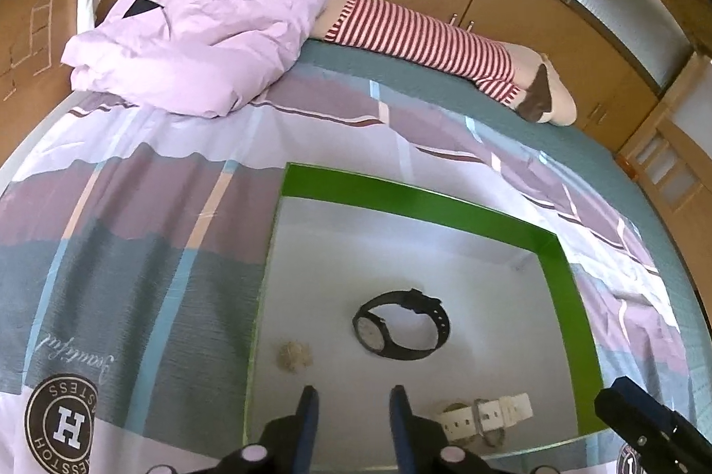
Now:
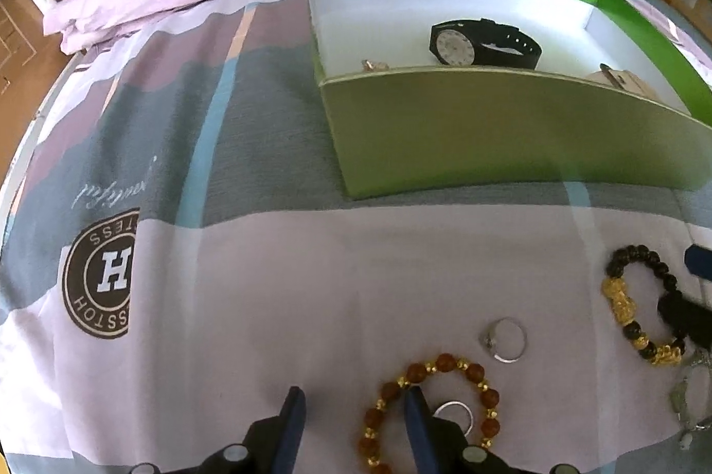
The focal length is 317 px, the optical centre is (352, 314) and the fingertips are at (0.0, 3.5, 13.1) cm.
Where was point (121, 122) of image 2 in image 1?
[85, 268]
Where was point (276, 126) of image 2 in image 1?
[210, 372]
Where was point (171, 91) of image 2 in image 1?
[135, 254]
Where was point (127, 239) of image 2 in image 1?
[81, 406]
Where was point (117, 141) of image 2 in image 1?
[80, 293]
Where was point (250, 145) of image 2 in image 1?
[187, 380]
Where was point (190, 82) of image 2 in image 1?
[151, 265]
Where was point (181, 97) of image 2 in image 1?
[140, 285]
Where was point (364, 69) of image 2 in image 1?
[289, 355]
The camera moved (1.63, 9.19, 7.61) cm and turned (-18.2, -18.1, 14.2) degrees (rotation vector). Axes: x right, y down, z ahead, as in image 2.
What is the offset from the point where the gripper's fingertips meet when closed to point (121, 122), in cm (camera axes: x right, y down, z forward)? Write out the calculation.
Same point in image 1: (85, 268)
Lens distortion: too large to triangulate
Estimated depth ~ 16.2 cm
Right of the camera ~ -18.1 cm
Down from the camera ~ -15.1 cm
From the fingertips = (right, down, depth) - fingertips = (-18.1, -15.1, 16.2) - (0.0, 3.5, 13.1) = (-18.1, -18.6, 3.1) cm
Between the fingers? no
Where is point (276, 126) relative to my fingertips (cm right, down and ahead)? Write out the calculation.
Same point in image 1: (210, 372)
Lens distortion: too large to triangulate
Estimated depth ~ 15.3 cm
Right of the camera ~ -4.3 cm
Down from the camera ~ -10.7 cm
From the fingertips = (right, down, depth) - fingertips = (-4.3, -10.7, 15.3) - (0.0, 3.5, 13.1) = (-4.3, -14.2, 2.2) cm
Between the fingers? no
